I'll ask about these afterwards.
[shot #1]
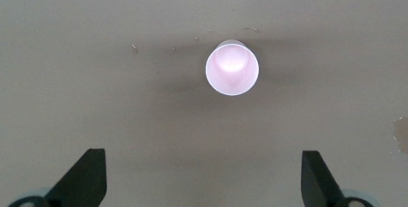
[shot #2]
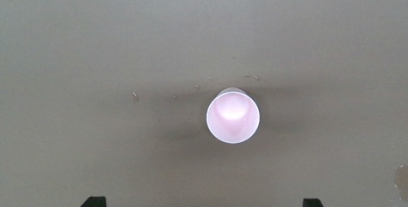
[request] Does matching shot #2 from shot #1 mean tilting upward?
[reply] yes
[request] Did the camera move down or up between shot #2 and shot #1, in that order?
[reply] down
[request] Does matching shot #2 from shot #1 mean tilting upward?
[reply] yes
